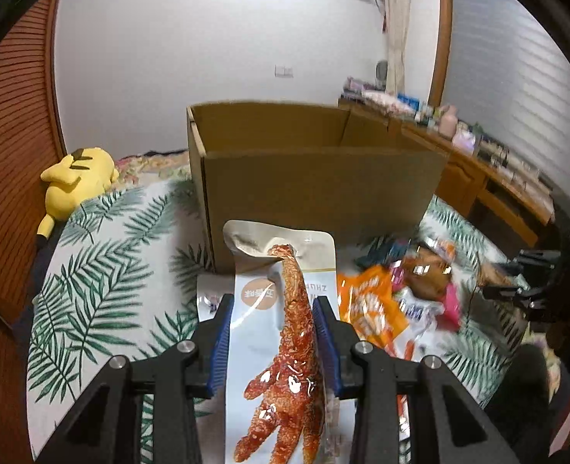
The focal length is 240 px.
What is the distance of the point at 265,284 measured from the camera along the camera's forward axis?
4.61 inches

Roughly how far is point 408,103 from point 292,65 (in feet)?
3.41

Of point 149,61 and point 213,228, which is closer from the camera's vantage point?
point 213,228

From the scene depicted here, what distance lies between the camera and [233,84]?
1621mm

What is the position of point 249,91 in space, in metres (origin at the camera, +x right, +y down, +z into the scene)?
(-0.287, -1.172, 1.708)

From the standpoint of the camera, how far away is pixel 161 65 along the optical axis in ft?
4.16

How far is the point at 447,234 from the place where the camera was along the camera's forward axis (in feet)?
1.08

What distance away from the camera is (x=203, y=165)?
14.4cm

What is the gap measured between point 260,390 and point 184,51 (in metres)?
2.00

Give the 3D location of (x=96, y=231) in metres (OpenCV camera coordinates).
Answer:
(-0.256, -0.003, 0.246)

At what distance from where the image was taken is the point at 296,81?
1.79 meters

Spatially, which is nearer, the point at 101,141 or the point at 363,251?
the point at 363,251

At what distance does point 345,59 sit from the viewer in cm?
177.0

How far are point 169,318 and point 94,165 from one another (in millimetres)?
897

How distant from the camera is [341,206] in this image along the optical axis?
222mm

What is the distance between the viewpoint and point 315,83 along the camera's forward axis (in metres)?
1.86

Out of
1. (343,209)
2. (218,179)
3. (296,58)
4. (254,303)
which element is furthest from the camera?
(296,58)

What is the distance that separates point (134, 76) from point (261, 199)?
1904 mm

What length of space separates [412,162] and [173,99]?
1.88 m

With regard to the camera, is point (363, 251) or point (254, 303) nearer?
point (254, 303)

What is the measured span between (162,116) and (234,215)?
1878 millimetres

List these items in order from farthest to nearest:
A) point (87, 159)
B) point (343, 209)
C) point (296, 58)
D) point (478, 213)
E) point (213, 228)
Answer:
point (296, 58) > point (478, 213) > point (87, 159) > point (343, 209) > point (213, 228)

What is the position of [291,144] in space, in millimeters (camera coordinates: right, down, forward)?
(13, -158, 410)
